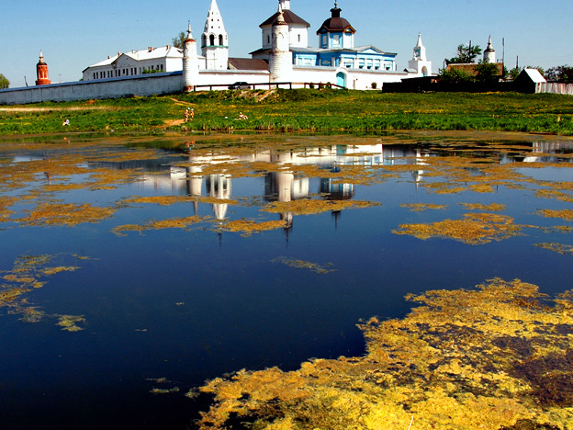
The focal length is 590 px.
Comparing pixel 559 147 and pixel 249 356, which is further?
pixel 559 147

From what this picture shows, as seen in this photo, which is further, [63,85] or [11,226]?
[63,85]

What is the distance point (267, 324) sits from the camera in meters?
5.11

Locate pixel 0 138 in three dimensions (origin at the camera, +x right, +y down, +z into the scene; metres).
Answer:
(-15.43, -4.14, 30.62)

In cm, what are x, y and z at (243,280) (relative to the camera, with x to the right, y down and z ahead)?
(-46, 70, 625)

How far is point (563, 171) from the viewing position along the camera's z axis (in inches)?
569

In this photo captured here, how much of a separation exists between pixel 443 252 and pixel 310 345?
3203mm

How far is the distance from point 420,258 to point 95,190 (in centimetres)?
745

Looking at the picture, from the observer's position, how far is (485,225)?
869 cm

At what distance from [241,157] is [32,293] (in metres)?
12.4

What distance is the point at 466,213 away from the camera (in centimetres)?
951

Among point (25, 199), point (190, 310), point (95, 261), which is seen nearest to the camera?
point (190, 310)

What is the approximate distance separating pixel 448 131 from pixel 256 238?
2349 centimetres

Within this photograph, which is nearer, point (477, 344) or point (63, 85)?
point (477, 344)

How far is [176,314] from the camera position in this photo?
17.5 ft

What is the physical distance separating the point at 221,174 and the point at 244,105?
36348 millimetres

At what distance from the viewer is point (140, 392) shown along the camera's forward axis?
398cm

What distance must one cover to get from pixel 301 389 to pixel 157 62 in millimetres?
78985

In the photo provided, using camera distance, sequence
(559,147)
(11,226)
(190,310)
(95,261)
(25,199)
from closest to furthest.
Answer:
(190,310), (95,261), (11,226), (25,199), (559,147)

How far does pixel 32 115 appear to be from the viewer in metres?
50.9

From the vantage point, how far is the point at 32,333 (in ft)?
16.1

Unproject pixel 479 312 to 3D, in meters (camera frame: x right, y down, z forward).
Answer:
(1.73, 0.88, 5.43)

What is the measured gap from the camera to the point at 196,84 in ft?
194
